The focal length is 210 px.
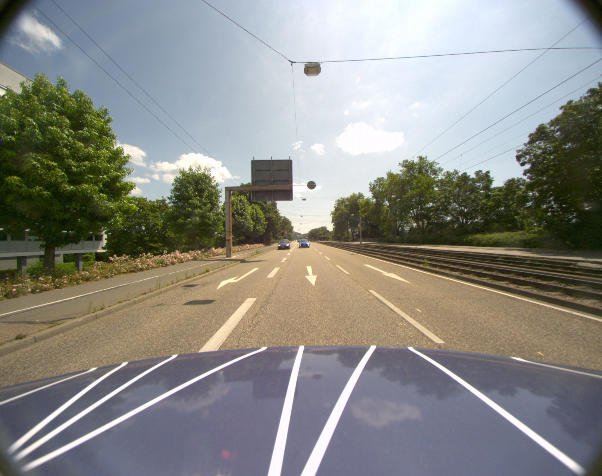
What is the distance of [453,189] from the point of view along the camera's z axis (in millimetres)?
34141

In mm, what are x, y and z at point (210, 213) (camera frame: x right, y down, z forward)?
(-8601, -2487, 19713)

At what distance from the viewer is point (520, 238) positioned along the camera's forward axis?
2288cm

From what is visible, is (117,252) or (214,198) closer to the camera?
(214,198)

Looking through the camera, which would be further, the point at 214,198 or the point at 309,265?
the point at 214,198

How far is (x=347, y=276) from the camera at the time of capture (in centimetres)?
883

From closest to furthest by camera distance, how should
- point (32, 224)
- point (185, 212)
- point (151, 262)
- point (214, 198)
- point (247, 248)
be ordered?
point (32, 224) → point (151, 262) → point (185, 212) → point (214, 198) → point (247, 248)

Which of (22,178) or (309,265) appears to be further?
(309,265)

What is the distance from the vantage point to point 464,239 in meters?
29.0

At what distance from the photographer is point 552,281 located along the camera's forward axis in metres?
6.91

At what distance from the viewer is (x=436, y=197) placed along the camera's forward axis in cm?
3620

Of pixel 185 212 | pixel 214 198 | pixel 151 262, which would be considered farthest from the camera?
pixel 214 198

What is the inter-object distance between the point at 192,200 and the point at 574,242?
32262 millimetres

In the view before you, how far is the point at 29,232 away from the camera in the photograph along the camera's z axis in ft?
24.1

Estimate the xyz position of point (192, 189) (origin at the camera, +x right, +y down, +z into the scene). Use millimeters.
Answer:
(-9116, -4223, 17522)

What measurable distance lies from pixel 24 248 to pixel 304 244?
3848 centimetres

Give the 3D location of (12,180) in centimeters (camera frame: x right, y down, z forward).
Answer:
(-877, -181, 640)

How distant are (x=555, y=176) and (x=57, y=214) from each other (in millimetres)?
29647

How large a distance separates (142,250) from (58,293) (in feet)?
86.4

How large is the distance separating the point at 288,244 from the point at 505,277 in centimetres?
2582

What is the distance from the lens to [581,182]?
50.5ft

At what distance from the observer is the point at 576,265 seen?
913 centimetres

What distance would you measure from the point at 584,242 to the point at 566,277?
54.1ft
